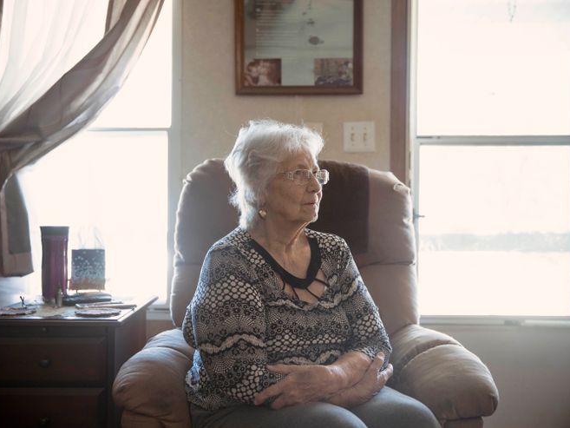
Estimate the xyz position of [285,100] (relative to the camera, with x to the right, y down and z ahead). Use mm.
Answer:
(0, -447, 2319)

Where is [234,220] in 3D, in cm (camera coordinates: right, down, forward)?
(-17, 2, 194)

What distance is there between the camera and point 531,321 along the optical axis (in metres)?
2.36

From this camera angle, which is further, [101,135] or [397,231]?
[101,135]

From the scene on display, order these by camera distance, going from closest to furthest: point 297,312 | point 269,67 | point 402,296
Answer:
point 297,312, point 402,296, point 269,67

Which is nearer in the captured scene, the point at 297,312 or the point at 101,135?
the point at 297,312

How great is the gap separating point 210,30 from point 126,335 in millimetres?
1216

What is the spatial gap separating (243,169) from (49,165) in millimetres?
1037

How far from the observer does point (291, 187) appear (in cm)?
160

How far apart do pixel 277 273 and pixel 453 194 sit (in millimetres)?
1129

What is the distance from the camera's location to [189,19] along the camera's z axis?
2.31 meters

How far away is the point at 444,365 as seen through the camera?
1.53m

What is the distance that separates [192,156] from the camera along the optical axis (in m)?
2.33

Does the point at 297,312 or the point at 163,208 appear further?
the point at 163,208

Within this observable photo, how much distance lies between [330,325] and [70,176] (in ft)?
4.37

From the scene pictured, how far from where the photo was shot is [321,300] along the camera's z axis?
1588mm

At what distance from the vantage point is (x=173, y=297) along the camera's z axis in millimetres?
1923

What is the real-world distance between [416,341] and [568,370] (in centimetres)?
99

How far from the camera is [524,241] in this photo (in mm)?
2413

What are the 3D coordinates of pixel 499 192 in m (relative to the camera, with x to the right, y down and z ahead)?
(0.87, -0.09, 2.42)

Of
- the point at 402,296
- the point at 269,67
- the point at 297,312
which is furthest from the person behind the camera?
the point at 269,67

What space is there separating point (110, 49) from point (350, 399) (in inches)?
59.2

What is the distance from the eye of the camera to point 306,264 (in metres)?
1.65
